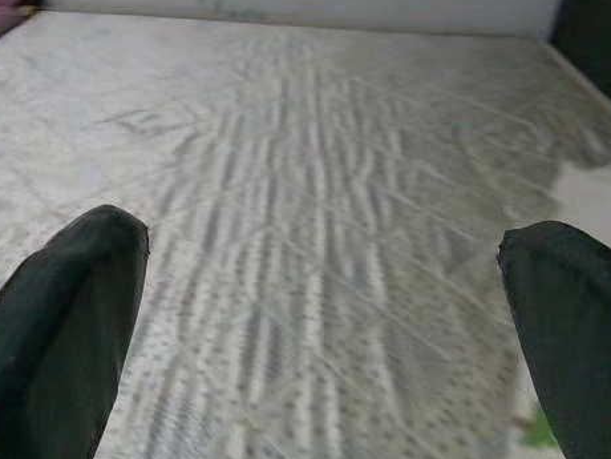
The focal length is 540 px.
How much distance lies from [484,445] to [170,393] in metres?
0.277

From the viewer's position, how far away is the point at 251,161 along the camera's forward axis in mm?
795

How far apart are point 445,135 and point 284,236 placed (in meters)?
0.383

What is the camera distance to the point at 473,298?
0.615 metres

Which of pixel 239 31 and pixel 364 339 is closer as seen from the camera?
pixel 364 339

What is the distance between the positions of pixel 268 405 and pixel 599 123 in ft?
2.648

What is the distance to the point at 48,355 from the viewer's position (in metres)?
0.061

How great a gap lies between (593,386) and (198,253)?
580 millimetres

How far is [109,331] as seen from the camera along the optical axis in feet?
0.267

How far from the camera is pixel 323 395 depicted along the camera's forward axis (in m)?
0.498

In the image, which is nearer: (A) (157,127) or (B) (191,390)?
(B) (191,390)

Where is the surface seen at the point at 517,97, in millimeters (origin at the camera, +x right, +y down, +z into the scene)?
(398, -248, 1031)

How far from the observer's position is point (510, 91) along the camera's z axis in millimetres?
1050

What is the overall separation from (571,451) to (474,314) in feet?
1.753

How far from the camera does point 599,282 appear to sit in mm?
77

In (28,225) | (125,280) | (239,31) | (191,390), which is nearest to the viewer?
(125,280)

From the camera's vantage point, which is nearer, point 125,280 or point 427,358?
point 125,280

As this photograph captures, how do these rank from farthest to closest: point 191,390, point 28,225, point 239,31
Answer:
point 239,31, point 28,225, point 191,390

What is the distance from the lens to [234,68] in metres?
1.052

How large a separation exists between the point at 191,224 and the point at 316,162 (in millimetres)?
228

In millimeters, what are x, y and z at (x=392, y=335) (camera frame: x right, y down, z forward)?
(88, 109, 562)

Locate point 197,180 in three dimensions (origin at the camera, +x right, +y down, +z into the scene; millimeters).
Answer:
(-152, -68, 748)

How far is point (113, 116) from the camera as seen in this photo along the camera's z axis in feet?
2.870
